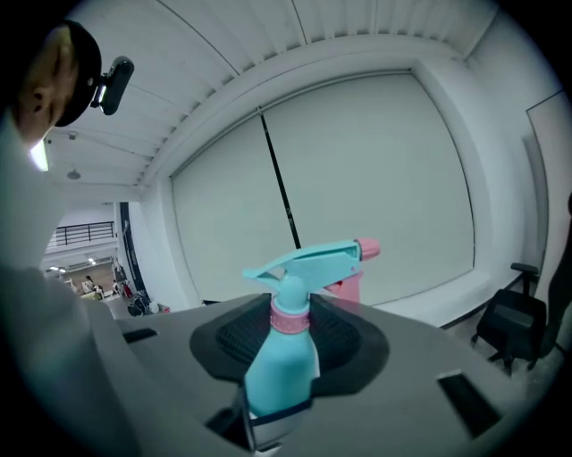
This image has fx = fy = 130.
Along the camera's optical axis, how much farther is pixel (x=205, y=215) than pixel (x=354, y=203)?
Roughly 1.7 ft

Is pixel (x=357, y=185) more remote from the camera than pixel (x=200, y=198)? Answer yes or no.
No

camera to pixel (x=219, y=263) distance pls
Roughly 4.9 ft

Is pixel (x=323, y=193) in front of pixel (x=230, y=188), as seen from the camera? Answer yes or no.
Yes

